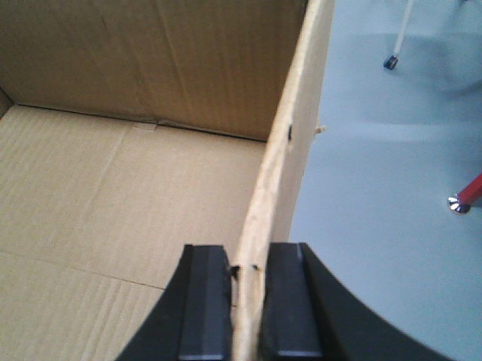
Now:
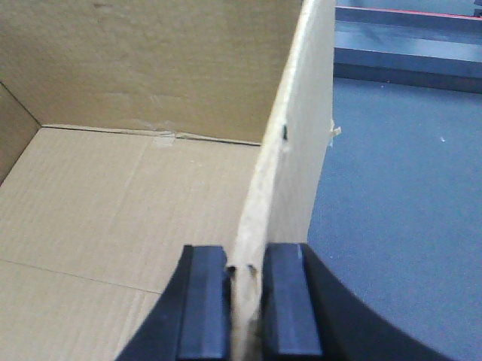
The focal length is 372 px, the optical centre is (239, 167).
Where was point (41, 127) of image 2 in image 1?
[13, 104]
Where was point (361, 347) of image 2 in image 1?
on the gripper
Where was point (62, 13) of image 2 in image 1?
out of view
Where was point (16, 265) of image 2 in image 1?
out of view
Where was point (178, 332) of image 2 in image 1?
on the gripper
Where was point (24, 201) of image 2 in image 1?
out of view
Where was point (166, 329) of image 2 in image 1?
on the gripper
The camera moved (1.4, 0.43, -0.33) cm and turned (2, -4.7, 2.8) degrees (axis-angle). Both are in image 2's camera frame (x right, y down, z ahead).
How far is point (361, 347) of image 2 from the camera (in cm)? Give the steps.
Match in image 1: it moves with the camera, so can't triangulate
Depth ≈ 6.4 cm
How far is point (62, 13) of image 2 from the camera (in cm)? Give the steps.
Match in image 1: out of view, so can't triangulate
Depth ≈ 27.7 cm
